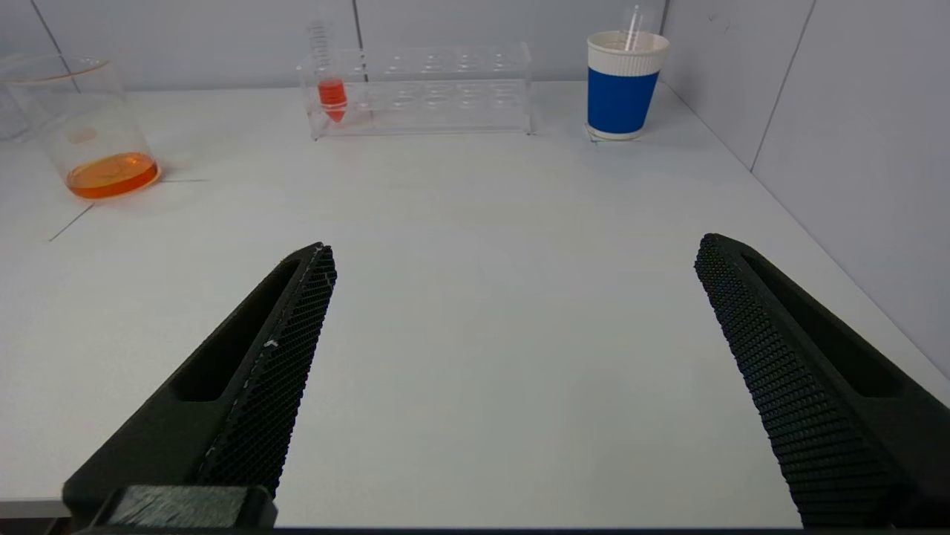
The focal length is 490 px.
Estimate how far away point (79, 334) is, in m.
0.300
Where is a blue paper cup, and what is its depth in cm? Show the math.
Location: (621, 69)
Edge pixels: (627, 139), (628, 51)
Apparent size = √((628 − 627)² + (139 − 51)²) = 88 px
True size ≈ 8.8 cm
Distance from the camera = focal length × true size ÷ apparent size = 490 × 8.8 ÷ 88 = 49.0 cm
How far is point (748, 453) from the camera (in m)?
0.230
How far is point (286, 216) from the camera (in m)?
0.403
